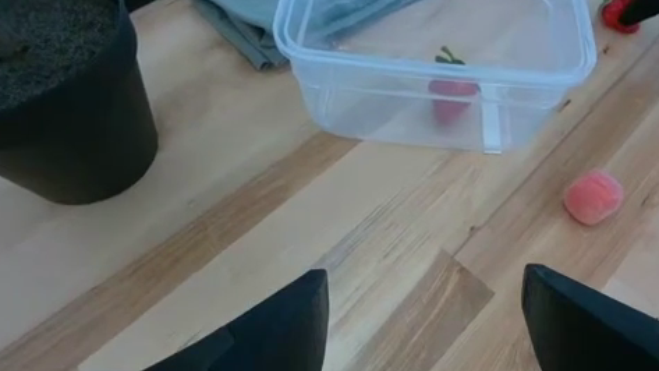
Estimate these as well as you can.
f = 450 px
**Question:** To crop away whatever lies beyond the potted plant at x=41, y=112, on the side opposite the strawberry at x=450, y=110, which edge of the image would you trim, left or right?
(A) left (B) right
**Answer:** A

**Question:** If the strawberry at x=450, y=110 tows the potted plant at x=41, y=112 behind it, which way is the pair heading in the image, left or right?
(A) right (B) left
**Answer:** A

